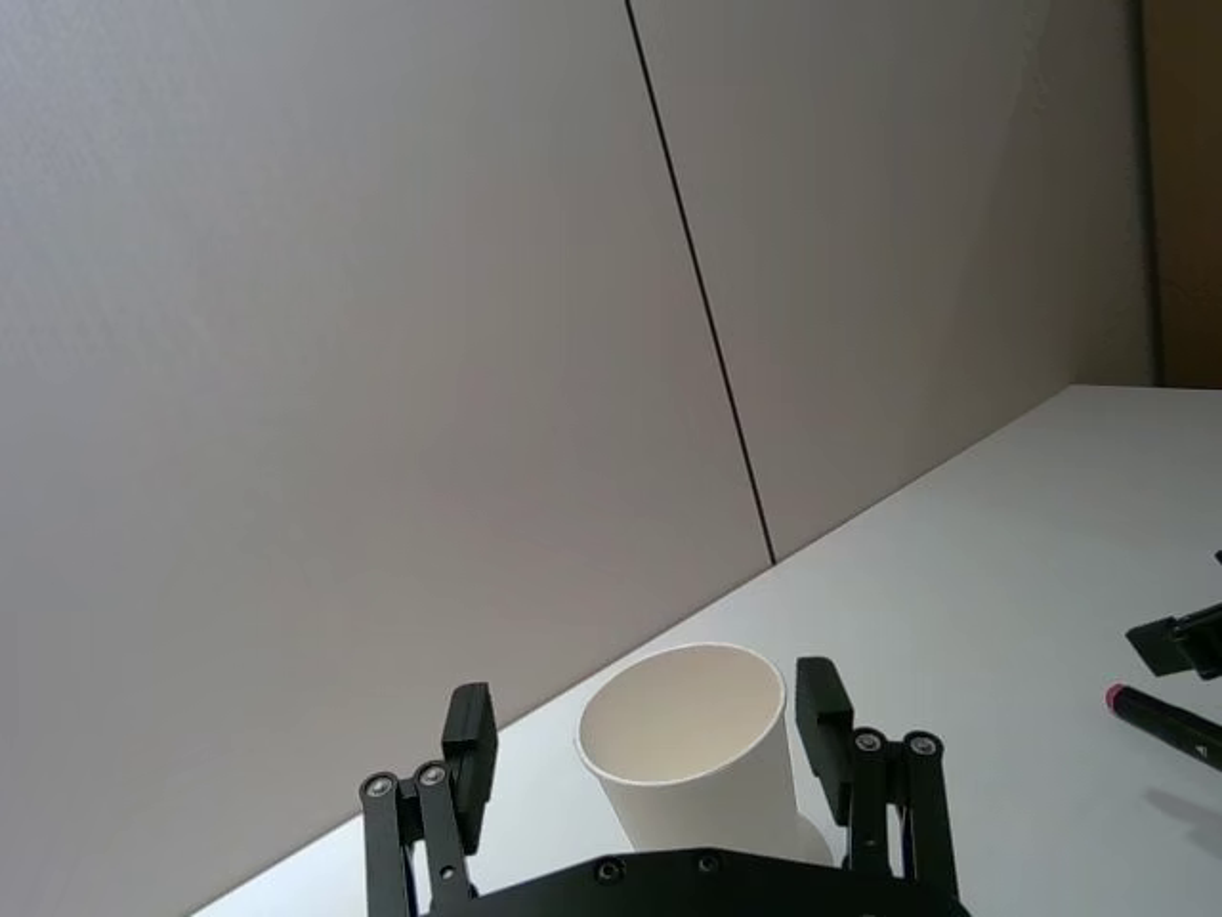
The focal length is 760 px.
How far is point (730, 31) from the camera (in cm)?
53.1
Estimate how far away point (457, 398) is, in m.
0.48
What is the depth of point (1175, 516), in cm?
52.9
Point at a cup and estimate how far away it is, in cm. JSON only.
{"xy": [680, 736], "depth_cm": 34.9}
